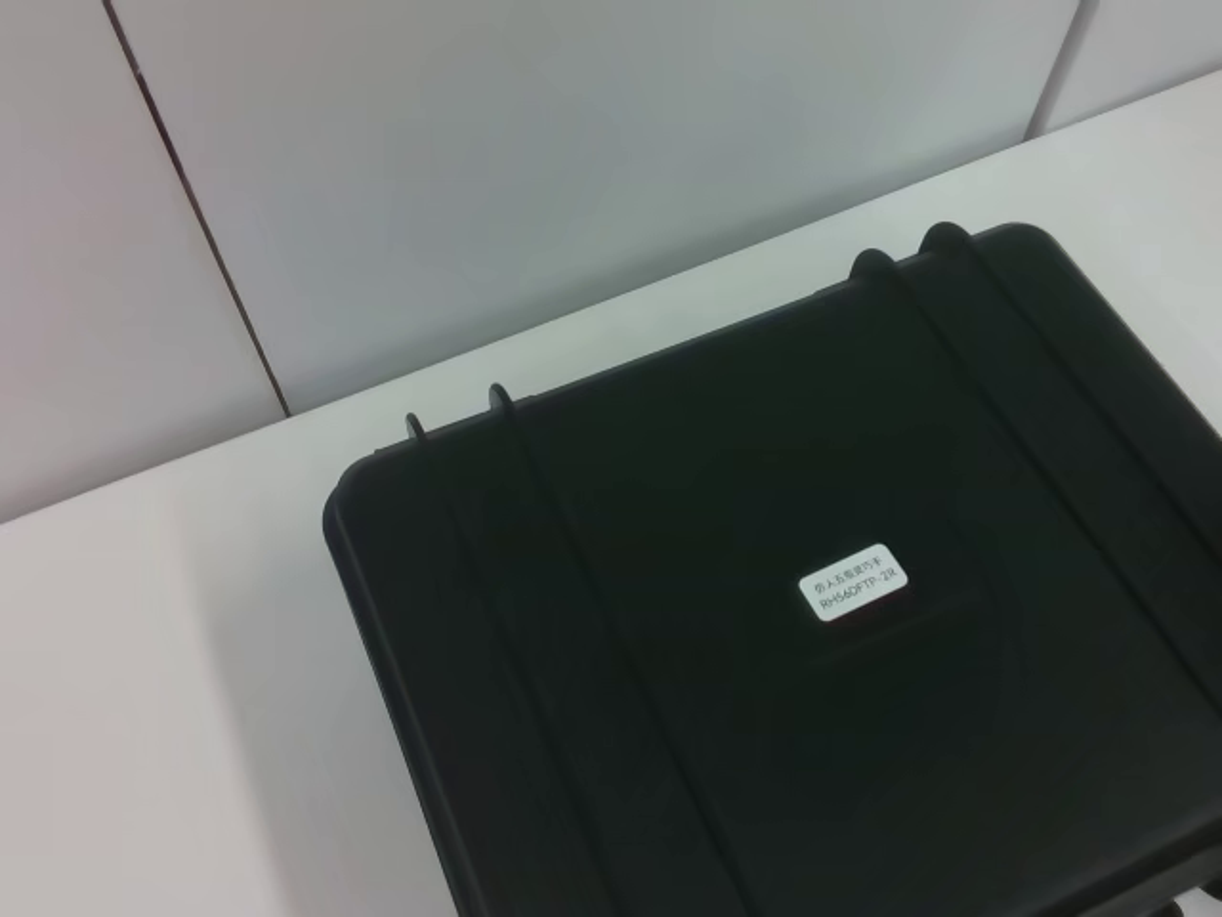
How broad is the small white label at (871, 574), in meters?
Somewhere near 0.014 meters.
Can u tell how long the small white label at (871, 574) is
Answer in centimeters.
It measures roughly 2.8 centimeters.
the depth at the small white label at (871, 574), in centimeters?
It's 33.5 centimeters away.
